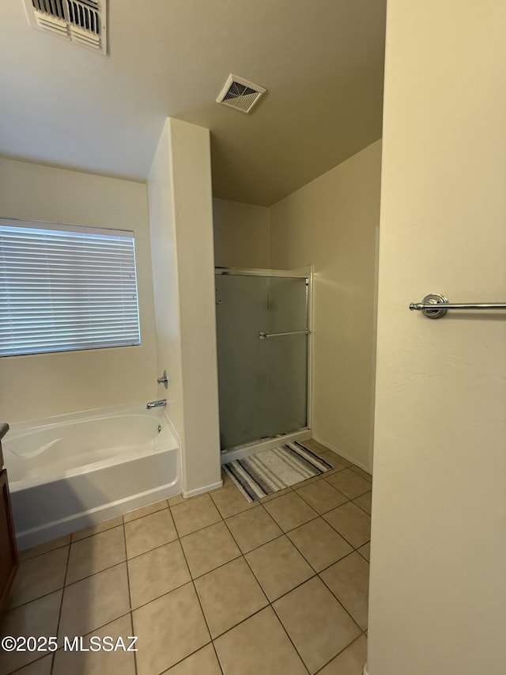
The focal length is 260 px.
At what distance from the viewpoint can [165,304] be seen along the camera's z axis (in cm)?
201

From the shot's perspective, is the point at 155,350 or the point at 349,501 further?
the point at 155,350

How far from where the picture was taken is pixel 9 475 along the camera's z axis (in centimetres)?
179

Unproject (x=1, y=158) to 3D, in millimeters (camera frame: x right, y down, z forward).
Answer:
(-1874, -1334, 1947)

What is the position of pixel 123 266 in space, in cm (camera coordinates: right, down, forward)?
(-121, -66, 243)

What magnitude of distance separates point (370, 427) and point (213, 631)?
1.53 meters

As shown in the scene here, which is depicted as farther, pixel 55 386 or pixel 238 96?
pixel 55 386

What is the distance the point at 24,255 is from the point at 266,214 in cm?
232

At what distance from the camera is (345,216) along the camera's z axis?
2.11 meters

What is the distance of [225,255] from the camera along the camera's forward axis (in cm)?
283

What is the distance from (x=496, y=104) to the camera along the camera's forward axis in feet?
1.66

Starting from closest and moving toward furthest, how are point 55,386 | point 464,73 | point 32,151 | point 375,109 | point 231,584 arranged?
point 464,73, point 231,584, point 375,109, point 32,151, point 55,386

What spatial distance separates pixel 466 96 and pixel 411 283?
0.39 meters

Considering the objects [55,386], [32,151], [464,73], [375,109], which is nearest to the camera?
[464,73]

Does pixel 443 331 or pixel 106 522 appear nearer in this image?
pixel 443 331

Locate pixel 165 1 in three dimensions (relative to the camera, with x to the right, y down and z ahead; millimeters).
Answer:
(-327, -1257, 976)

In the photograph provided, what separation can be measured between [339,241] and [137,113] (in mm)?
1627

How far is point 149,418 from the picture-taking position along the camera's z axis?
2.38 m

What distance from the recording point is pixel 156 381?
103 inches

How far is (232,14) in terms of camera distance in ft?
3.36

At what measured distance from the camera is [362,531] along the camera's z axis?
5.00 feet

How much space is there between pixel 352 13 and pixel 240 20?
44 centimetres

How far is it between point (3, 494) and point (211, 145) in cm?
231
